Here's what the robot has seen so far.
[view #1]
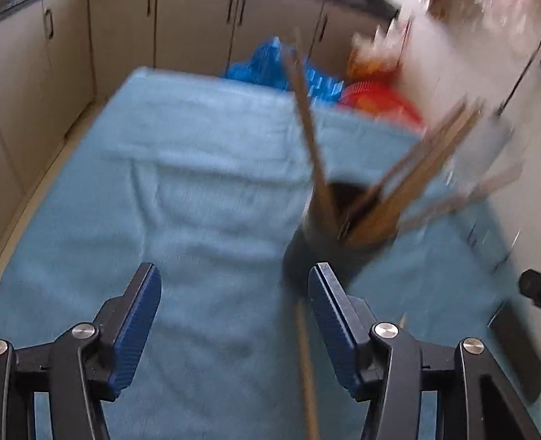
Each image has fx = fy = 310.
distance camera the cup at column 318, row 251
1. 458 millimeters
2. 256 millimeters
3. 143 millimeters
2.

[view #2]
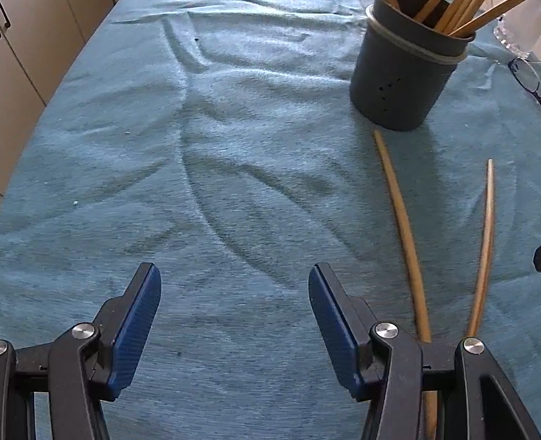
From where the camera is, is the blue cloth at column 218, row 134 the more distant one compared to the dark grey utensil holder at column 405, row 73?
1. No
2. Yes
2.

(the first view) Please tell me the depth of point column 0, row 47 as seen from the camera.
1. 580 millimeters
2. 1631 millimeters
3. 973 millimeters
1.

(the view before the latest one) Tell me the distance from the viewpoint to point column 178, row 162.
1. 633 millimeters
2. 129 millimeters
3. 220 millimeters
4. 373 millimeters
4.

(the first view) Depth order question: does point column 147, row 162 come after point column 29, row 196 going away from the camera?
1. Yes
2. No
2.

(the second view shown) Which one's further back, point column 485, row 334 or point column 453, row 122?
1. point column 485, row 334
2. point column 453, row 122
2.

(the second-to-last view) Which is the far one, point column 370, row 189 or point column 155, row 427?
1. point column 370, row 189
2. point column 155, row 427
1.

